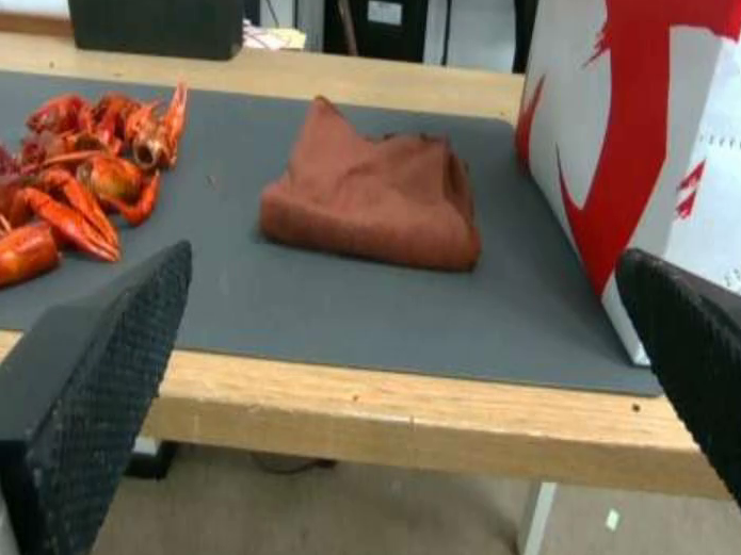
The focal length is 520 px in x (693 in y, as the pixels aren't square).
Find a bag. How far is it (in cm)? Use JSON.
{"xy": [687, 66], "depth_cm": 24.8}
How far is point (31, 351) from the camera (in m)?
0.08
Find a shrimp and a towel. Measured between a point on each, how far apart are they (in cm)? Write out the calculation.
Shrimp: pixel (59, 182), depth ≈ 33.5 cm
Towel: pixel (372, 198), depth ≈ 37.5 cm
Offset across the image ≈ 20.5 cm
Depth offset = 37.5 - 33.5 = 4.0 cm
Total distance = √(offset across the image² + depth offset²) = √(20.5² + 4.0²) = 20.9 cm
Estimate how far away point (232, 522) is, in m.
1.09
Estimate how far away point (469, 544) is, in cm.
108.2
